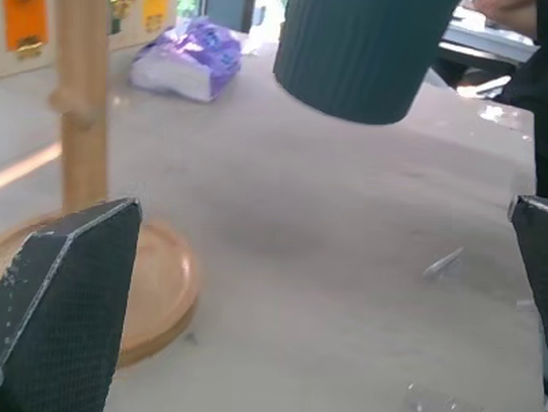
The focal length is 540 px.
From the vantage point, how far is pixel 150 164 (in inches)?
16.74

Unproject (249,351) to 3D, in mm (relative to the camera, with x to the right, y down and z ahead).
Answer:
(-12, 74, 274)

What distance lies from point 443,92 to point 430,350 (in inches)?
22.47

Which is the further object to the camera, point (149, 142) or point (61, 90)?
point (149, 142)

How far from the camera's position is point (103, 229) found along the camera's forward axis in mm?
84

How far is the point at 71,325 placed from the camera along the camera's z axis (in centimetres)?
7.0

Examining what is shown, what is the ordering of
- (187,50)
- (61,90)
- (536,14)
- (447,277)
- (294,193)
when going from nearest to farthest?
(61,90), (447,277), (294,193), (187,50), (536,14)

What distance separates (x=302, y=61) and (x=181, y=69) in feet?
0.862

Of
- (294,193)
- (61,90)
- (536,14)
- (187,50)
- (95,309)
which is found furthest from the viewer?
(536,14)

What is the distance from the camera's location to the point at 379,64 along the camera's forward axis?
0.983 ft

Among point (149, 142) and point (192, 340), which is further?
point (149, 142)

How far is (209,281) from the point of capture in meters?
0.316

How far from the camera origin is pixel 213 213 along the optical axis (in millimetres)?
379

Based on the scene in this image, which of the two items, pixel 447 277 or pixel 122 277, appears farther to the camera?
pixel 447 277

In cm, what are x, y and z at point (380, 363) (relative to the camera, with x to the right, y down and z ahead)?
(5.5, 8.2, 27.9)

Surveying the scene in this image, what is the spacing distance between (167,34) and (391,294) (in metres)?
0.389

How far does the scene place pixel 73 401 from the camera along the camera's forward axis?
0.070 m

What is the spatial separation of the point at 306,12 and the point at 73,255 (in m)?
0.266

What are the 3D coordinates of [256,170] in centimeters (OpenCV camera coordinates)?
(-1.5, -3.0, 44.6)

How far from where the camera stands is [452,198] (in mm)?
454

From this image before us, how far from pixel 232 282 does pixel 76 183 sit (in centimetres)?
12.3

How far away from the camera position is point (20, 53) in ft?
1.732

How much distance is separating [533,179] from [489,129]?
0.462ft
